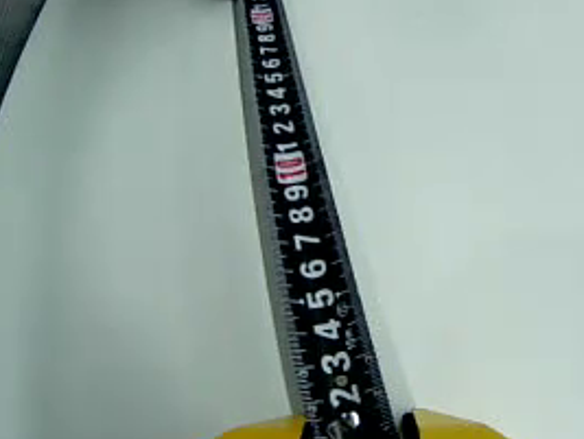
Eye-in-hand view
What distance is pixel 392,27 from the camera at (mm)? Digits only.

216

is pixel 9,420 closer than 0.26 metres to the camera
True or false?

true

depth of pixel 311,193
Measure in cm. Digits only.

16.1

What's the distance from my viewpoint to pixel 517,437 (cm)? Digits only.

11.7

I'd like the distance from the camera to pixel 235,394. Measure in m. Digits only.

0.138

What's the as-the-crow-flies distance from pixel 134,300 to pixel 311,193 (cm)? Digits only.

7.5

